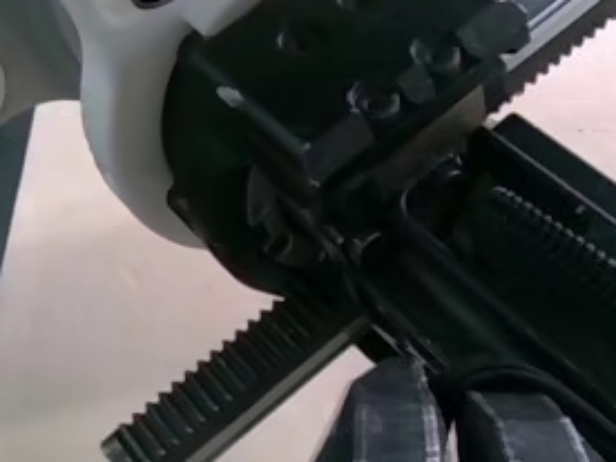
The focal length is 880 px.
**Question:** How far into the scene is the point at column 119, row 112, counting from the camera? I need it in inches. Answer in a sentence.
**Answer:** In this image, the depth of the point at column 119, row 112 is roughly 5 inches.

**Question:** Where along the depth axis is the point at column 458, row 253, counting from the camera? I need it in inches. Answer in a sentence.
**Answer:** Along the camera's viewing axis, the point at column 458, row 253 is 5 inches out.

**Question:** Could you estimate how far the point at column 422, row 391 is from the camera? I need it in inches. Answer in a sentence.
**Answer:** The distance from the camera to the point at column 422, row 391 is 3 inches.

**Question:** Kindly provide the distance between the point at column 530, row 367 and the point at column 472, row 32. I need it in inches. Answer in a sentence.
**Answer:** A string stretched from the point at column 530, row 367 to the point at column 472, row 32 would measure 2 inches.

